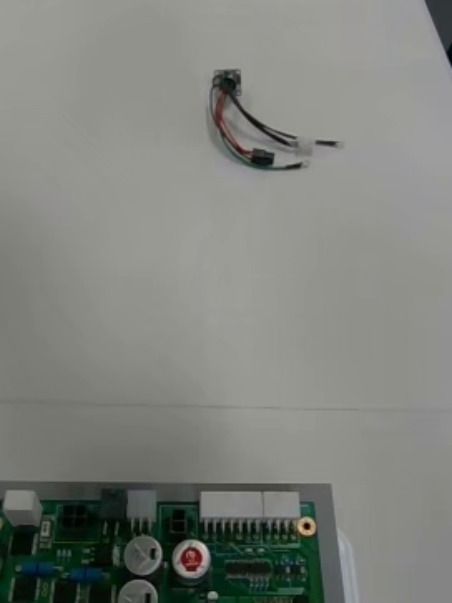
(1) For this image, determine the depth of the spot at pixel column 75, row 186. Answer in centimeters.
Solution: 69.1cm.
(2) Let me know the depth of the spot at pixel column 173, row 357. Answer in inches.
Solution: 22.2in.
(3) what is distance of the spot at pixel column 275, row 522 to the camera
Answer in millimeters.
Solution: 325mm.
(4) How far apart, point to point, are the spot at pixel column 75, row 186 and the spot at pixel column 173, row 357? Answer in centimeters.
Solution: 24.2cm.
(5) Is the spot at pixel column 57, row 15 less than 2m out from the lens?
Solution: Yep.
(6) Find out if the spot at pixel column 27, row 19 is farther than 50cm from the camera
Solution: Yep.
